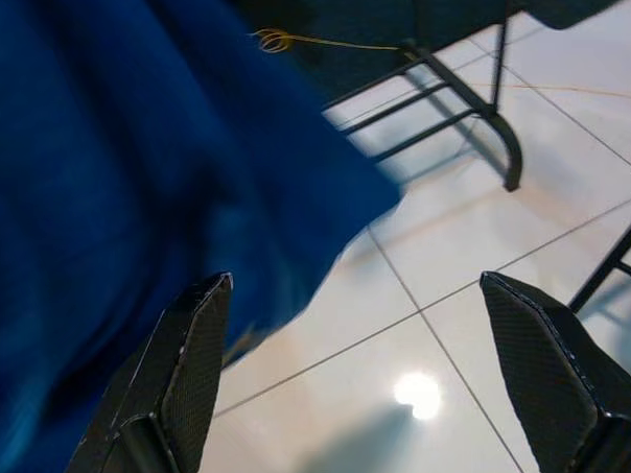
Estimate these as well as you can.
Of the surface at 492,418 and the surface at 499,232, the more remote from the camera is the surface at 499,232.
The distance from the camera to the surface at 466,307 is 79.9 centimeters.
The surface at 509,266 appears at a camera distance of 82.7 centimeters.
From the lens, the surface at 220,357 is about 10.1 centimeters away.
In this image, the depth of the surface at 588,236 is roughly 82.6 centimeters.
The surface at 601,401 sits 6.7 centimeters from the camera.
